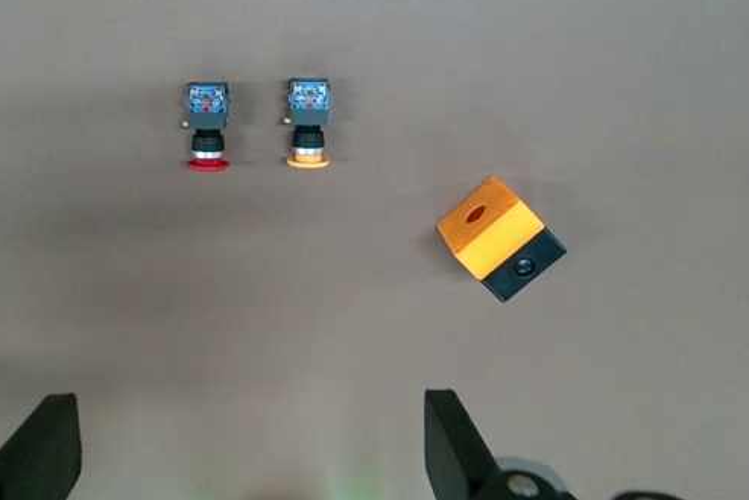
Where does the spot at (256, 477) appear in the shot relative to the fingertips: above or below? below
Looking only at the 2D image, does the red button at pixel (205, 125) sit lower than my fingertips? no
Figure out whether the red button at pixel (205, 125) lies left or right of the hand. left
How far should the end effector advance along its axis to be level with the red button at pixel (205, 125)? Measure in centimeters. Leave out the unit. 36.0
